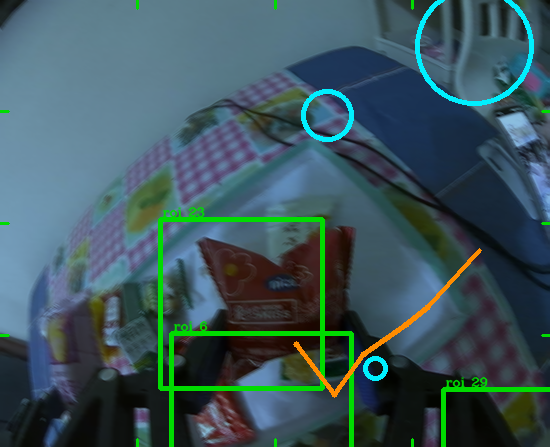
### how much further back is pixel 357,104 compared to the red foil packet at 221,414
roughly 134 mm

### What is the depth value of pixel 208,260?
roughly 102 mm

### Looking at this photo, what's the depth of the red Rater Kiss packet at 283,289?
roughly 89 mm

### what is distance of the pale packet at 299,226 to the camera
roughly 214 mm

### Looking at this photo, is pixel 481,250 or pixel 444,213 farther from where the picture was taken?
pixel 444,213

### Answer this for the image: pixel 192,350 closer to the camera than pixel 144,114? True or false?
true

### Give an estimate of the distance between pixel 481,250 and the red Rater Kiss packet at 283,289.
roughly 201 mm

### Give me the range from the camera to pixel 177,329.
roughly 229 mm

